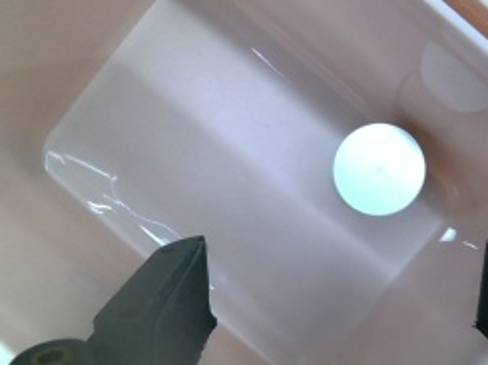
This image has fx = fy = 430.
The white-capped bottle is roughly 4 cm across.
